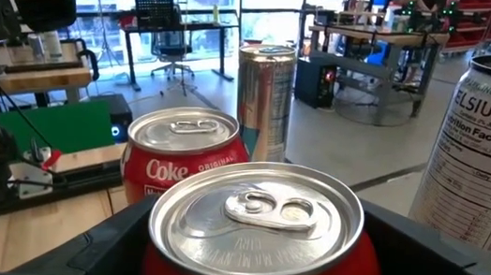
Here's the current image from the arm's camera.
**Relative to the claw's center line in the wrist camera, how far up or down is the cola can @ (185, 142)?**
14mm up

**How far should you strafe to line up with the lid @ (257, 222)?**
3mm left

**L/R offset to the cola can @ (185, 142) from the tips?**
31mm left

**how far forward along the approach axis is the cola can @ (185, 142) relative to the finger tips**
about 38mm

